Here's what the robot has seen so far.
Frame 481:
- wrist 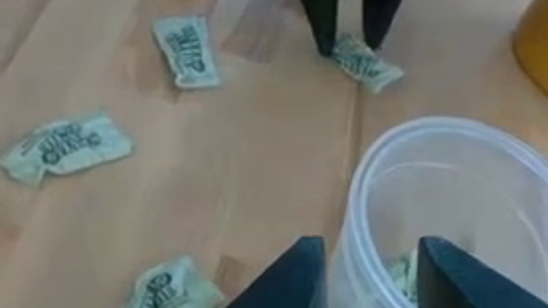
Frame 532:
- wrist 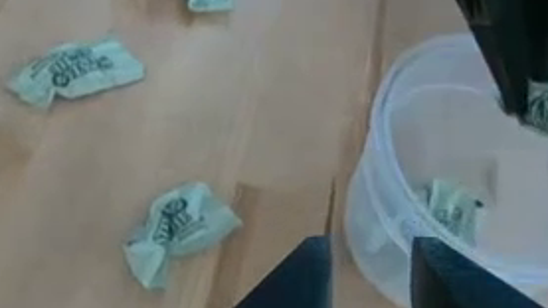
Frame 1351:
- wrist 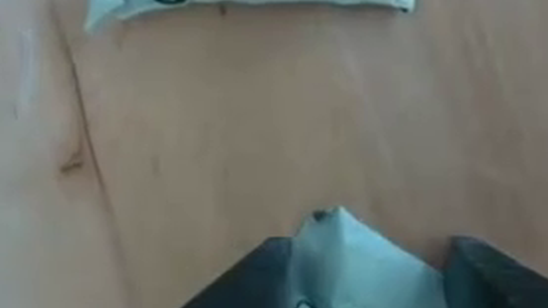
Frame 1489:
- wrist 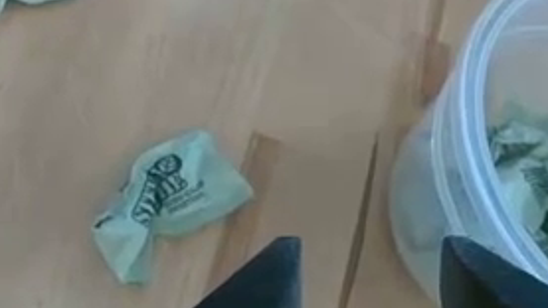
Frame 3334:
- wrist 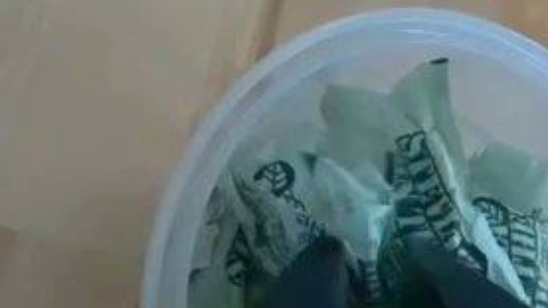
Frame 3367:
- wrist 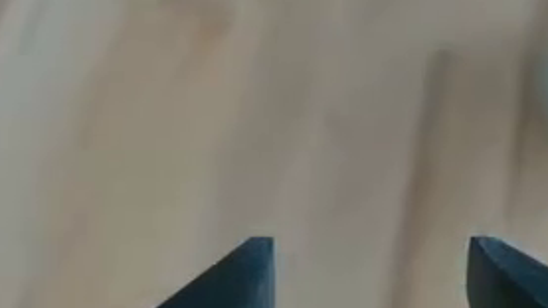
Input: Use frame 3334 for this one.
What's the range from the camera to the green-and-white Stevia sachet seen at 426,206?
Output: About 0.110 m
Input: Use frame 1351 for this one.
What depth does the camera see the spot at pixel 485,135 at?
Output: About 0.103 m
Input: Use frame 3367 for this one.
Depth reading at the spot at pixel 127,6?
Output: About 0.276 m
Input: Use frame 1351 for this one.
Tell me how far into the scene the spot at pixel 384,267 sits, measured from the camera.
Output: About 0.105 m
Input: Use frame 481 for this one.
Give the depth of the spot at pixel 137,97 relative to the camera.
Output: About 0.346 m
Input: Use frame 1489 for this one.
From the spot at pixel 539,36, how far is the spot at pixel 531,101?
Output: About 0.028 m
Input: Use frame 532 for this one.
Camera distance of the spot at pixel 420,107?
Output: About 0.269 m
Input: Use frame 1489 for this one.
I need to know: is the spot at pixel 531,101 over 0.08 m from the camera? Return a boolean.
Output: True
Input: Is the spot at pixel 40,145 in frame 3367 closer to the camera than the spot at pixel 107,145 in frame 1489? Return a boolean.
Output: False
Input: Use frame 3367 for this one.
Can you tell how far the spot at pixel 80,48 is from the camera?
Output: About 0.269 m
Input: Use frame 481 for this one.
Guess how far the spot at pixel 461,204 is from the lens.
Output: About 0.298 m
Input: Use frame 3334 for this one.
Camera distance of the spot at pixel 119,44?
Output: About 0.185 m
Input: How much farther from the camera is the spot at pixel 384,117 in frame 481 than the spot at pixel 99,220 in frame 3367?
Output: 0.129 m
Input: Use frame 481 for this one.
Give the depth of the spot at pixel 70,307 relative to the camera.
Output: About 0.276 m
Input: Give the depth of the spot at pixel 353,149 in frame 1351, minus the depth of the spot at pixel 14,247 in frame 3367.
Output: -0.139 m
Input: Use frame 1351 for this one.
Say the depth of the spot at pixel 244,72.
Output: About 0.110 m
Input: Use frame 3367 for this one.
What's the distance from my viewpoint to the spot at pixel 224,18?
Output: About 0.278 m
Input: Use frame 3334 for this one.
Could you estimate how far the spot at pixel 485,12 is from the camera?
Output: About 0.231 m
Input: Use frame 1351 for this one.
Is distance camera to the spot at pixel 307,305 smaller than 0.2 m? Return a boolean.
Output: True
